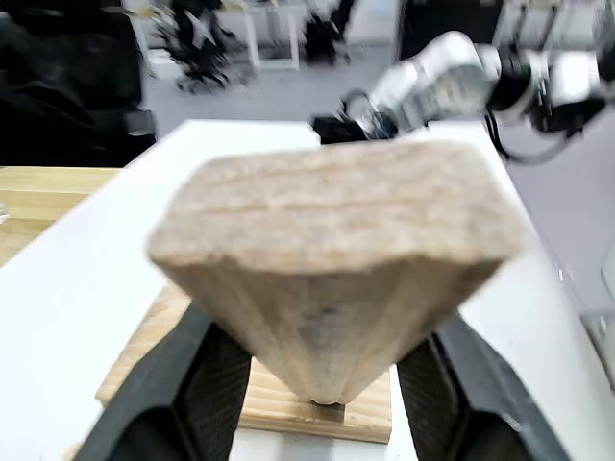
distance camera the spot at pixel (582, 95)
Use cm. Looks like 30.4 centimetres.
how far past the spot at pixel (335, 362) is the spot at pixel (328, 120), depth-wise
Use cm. Roughly 26.6 centimetres.
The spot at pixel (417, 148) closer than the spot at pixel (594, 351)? Yes
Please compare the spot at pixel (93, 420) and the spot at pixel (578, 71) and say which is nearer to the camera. Looks like the spot at pixel (93, 420).
